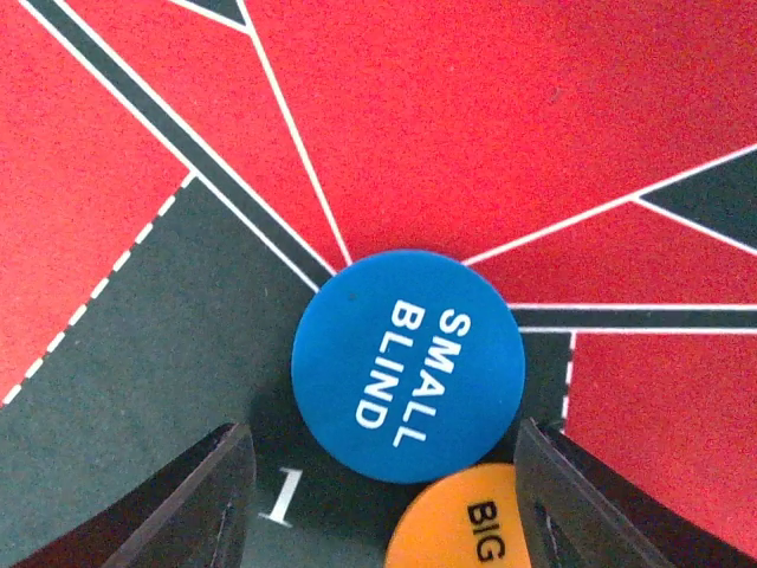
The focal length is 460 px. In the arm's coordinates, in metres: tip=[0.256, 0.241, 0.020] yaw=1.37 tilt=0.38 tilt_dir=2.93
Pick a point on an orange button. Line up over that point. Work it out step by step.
Orange button: at (461, 523)
Where the gripper would land: (383, 449)
Offset right in the image ≈ 0.017 m
Offset up in the image ≈ -0.017 m
Image right, in the arm's axes = (cos(yaw), sin(yaw)) = (cos(1.37), sin(1.37)) = (0.199, 0.980)
Image up, in the arm's axes = (-sin(yaw), cos(yaw)) = (-0.980, 0.199)
Move = offset right × image right + offset up × image up = 0.017 × (0.199, 0.980) + (-0.017) × (-0.980, 0.199) = (0.020, 0.013) m
New position = tip + move = (0.256, 0.241) + (0.020, 0.013) = (0.276, 0.254) m
Distance to move = √(0.020² + 0.013²) = 0.024 m
Lined up already (within 0.02 m)? 0.024 ≥ 0.02, so no
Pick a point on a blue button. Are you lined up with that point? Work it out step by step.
Blue button: at (408, 361)
Where the gripper would land: (383, 449)
Offset right in the image ≈ 0.005 m
Offset up in the image ≈ 0.018 m
Image right, in the arm's axes = (cos(yaw), sin(yaw)) = (cos(1.37), sin(1.37)) = (0.199, 0.980)
Image up, in the arm's axes = (-sin(yaw), cos(yaw)) = (-0.980, 0.199)
Move = offset right × image right + offset up × image up = 0.005 × (0.199, 0.980) + 0.018 × (-0.980, 0.199) = (-0.017, 0.008) m
New position = tip + move = (0.256, 0.241) + (-0.017, 0.008) = (0.239, 0.249) m
Distance to move = √((-0.017)² + 0.008²) = 0.019 m
Lined up (within 0.02 m)? 0.019 < 0.02, so yes
